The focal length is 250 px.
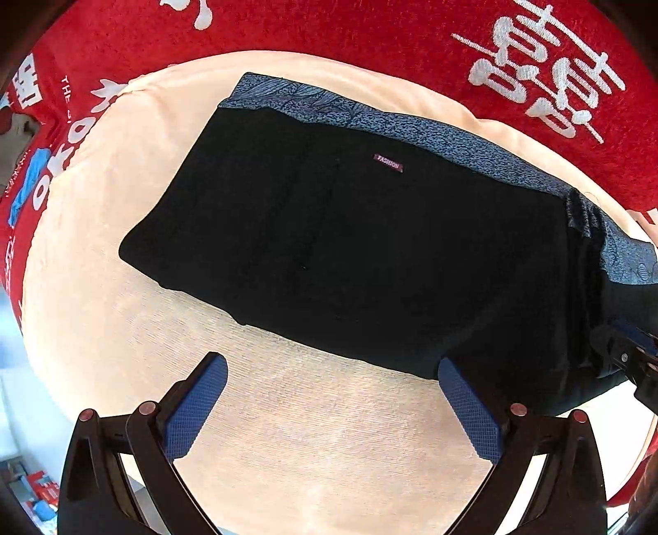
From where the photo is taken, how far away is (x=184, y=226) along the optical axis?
0.18 meters

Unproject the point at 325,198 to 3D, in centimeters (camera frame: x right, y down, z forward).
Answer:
(-0.3, -6.0, 18.5)

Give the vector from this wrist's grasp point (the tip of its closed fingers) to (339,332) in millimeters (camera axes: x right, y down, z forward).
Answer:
(6, 1, 33)

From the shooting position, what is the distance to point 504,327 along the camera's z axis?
0.15 metres

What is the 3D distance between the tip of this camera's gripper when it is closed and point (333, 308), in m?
0.04

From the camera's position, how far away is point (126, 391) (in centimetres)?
17.0

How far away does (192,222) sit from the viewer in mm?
177

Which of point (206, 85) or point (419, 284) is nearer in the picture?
point (419, 284)

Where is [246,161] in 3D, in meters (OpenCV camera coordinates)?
(-0.070, -0.097, 0.186)

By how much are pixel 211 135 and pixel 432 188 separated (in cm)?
20.6

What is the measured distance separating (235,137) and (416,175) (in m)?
0.16

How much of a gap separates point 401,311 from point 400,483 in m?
0.15

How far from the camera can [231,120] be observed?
0.20 m

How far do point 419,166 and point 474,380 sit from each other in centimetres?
17.0

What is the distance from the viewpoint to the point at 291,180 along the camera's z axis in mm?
185

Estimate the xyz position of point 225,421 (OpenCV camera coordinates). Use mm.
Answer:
(-86, 117, 171)

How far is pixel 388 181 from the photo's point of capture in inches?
7.27

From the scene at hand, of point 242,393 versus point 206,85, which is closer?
point 242,393

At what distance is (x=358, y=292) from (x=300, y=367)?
0.235 ft

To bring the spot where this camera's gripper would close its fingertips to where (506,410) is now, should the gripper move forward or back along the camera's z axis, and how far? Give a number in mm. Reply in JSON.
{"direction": "back", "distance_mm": 70}

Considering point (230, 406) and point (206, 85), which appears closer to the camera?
point (230, 406)

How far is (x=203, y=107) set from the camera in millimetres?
231

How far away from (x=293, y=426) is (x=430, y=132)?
269 mm

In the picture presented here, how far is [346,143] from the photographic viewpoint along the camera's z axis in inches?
7.56

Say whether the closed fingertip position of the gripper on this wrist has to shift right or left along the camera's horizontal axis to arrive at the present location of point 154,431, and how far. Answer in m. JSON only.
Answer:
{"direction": "left", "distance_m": 0.053}
